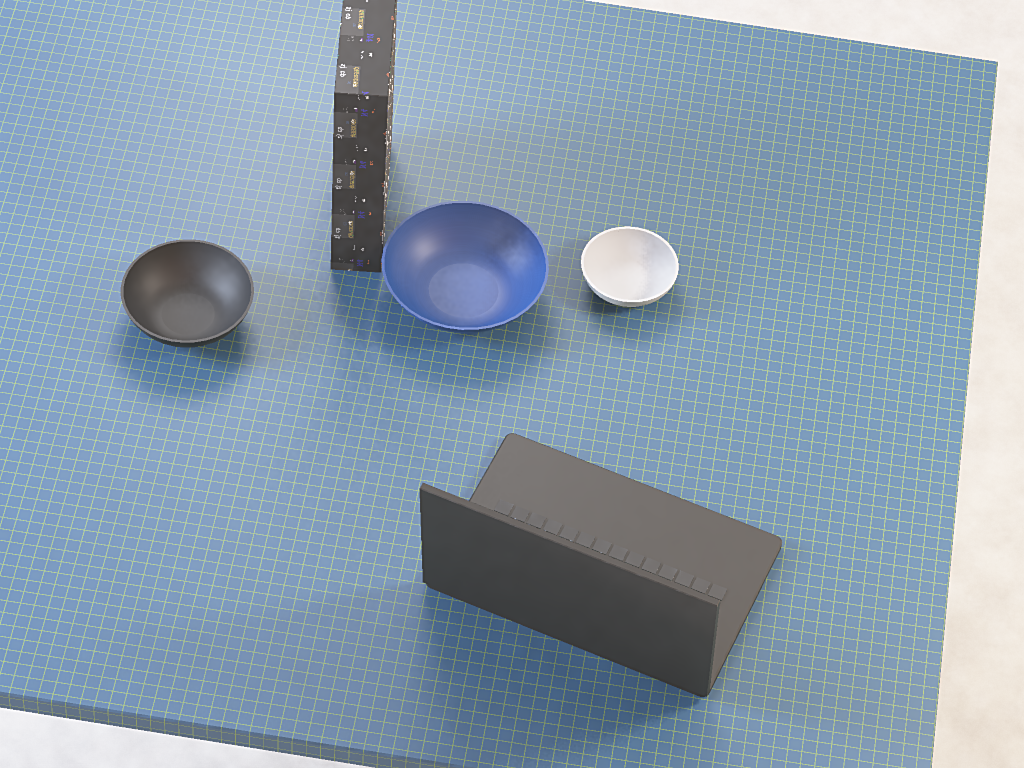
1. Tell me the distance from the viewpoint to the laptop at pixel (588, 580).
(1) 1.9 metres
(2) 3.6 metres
2
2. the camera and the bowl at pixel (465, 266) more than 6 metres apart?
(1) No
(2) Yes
1
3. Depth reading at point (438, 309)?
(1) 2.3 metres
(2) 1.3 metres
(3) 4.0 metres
3
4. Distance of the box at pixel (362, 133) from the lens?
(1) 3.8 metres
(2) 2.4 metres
1
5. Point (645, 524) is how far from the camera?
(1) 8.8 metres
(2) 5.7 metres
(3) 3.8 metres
3
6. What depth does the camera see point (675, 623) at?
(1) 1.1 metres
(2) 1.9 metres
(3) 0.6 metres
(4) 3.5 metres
4
